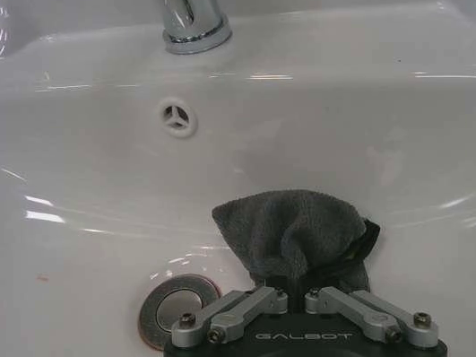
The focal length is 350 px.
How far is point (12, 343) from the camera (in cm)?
25.4
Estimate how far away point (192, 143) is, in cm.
24.8
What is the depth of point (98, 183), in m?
0.286
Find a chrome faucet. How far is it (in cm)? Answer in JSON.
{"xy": [190, 16], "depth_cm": 23.6}
